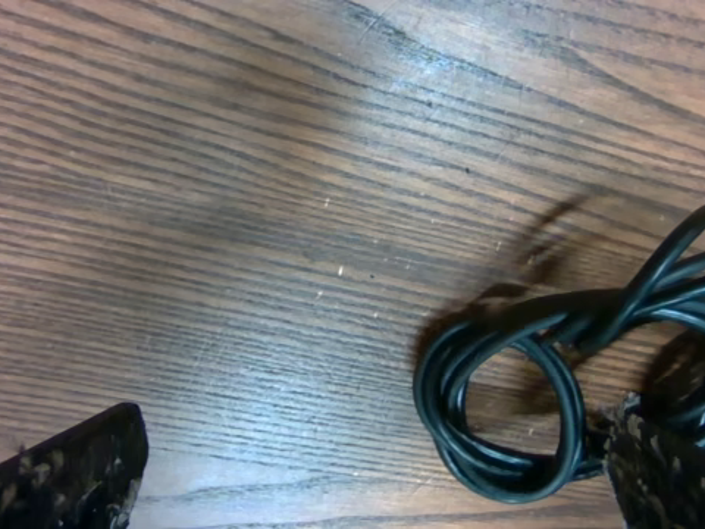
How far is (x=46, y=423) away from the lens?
168 mm

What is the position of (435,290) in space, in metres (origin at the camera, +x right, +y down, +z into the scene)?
(0.028, 0.009, 0.161)

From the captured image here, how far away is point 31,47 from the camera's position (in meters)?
0.136

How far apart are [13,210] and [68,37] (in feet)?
0.174

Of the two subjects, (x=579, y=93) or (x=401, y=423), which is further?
(x=401, y=423)

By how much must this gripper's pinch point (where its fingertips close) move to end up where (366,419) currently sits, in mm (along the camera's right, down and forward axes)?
(0, 23, 79)

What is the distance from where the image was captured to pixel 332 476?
18.0 cm

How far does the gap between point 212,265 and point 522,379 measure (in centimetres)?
11.7

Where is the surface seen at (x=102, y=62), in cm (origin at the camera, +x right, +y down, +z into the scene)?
(-7.0, -5.7, 13.8)

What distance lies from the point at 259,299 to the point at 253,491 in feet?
0.250

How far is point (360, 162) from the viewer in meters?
0.148

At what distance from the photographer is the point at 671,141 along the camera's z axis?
0.496 ft

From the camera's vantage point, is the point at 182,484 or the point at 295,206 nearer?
the point at 295,206

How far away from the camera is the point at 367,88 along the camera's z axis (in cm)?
14.3

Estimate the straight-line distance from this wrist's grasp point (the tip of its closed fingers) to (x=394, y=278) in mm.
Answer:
71

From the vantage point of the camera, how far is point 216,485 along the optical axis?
0.585 feet

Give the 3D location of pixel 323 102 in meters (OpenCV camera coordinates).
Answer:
(-0.008, -0.048, 0.143)

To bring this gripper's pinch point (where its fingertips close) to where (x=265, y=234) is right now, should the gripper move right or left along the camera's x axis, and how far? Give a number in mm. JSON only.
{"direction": "left", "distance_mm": 33}

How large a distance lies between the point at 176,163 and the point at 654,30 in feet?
0.500

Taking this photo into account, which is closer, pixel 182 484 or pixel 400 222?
pixel 400 222

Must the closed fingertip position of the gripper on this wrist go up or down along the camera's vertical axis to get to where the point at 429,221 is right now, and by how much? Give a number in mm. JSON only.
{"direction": "up", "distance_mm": 48}

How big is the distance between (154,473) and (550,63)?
0.193 metres

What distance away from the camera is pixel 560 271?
16.2 cm

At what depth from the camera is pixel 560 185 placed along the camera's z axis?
0.153 meters

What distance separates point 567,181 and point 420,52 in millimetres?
63
